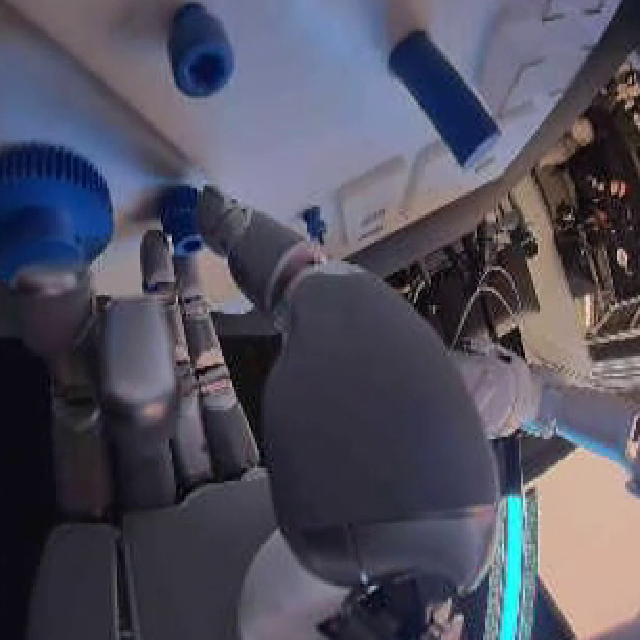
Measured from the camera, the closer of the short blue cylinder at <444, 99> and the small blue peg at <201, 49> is the small blue peg.
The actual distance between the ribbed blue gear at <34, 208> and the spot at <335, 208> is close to 0.19 m.
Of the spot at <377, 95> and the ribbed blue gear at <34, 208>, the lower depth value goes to the ribbed blue gear at <34, 208>.
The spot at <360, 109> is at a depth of 0.11 m.
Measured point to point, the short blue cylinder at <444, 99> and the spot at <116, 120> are 0.11 m apart.
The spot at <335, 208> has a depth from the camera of 0.21 m.
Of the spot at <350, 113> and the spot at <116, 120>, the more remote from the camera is the spot at <350, 113>.
